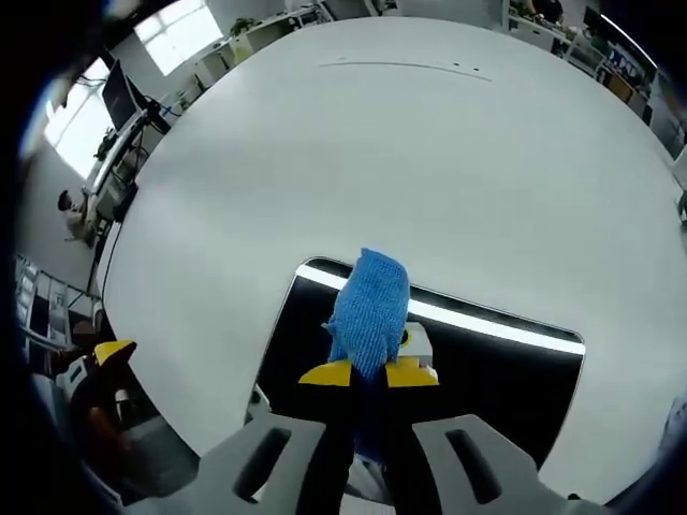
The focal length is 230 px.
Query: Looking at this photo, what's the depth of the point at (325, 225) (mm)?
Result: 175 millimeters.
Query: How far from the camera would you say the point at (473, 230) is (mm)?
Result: 153 millimeters.
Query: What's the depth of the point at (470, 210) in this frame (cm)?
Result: 15.8 centimeters.
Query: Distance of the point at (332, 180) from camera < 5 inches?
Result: No.
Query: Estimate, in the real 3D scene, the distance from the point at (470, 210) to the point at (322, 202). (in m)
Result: 0.121 meters.
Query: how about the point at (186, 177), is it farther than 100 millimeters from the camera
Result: Yes.
